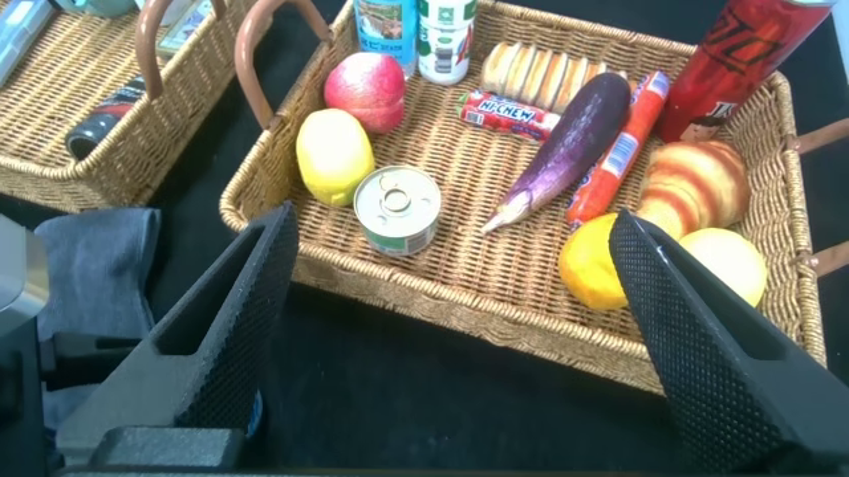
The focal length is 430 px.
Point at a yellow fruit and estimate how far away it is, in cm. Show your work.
Pixel: (334, 153)
Edges: (323, 110), (347, 204)
Apparent size = sqrt((347 - 323)**2 + (204 - 110)**2) = 97 px
Real size ~ 7.8 cm
Depth = focal length * real size / apparent size = 430 * 7.8 / 97 = 34.6 cm
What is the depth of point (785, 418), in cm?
6.7
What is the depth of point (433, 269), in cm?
34.6
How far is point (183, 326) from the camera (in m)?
0.084
